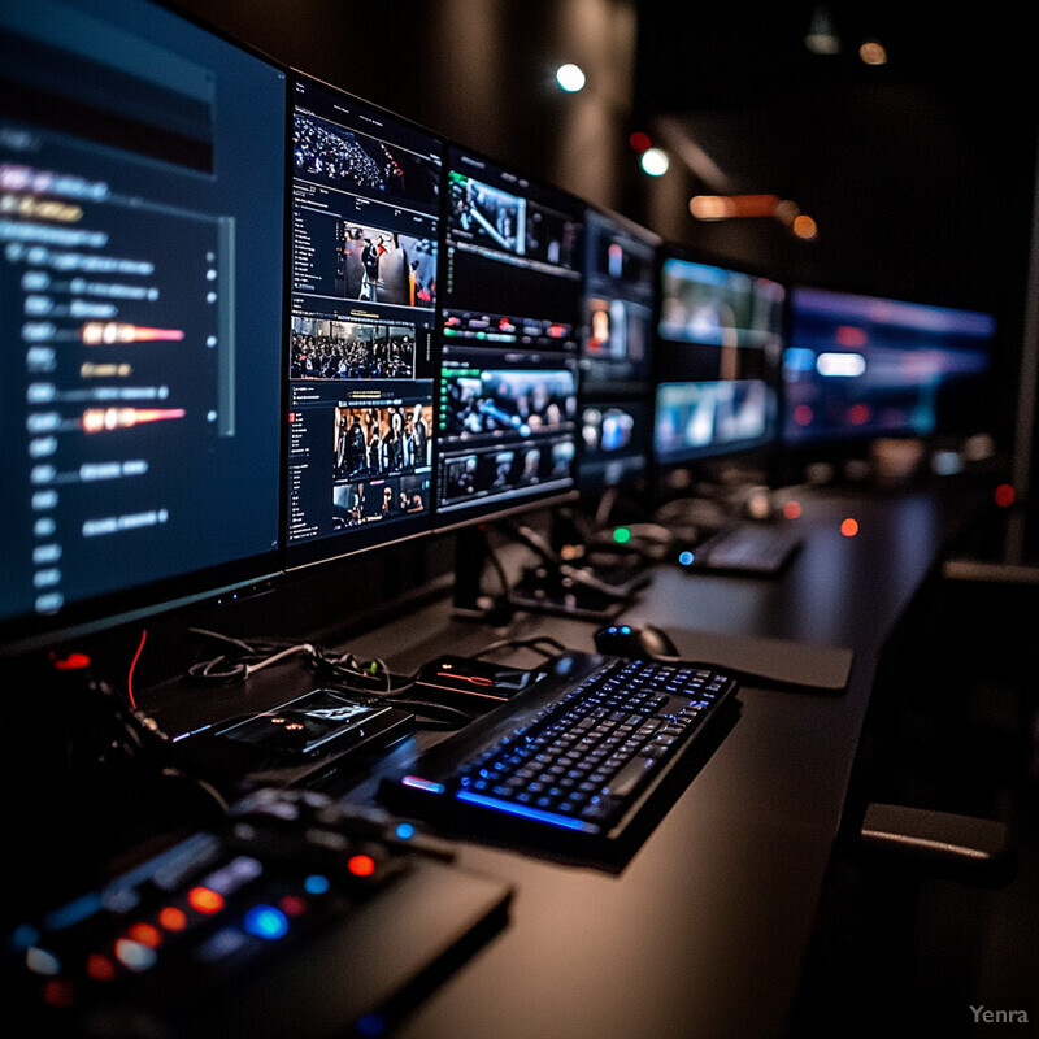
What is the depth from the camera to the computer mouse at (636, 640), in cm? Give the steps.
Opposite edges: (594, 643), (675, 645)
True size parallel to the image plane ≈ 10.4 cm
Size in pixels = √((675 − 594)² + (645 − 643)²) = 81 px
Focal length ≈ 1010 px
Depth = focal length × true size / size in pixels = 1010 × 10.4 / 81 = 129.7 cm
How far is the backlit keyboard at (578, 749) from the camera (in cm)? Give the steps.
Opposite edges: (378, 800), (736, 682)
True size parallel to the image plane ≈ 31.9 cm
Size in pixels = √((736 − 378)² + (800 − 682)²) = 377 px
Depth = focal length × true size / size in pixels = 1010 × 31.9 / 377 = 85.5 cm
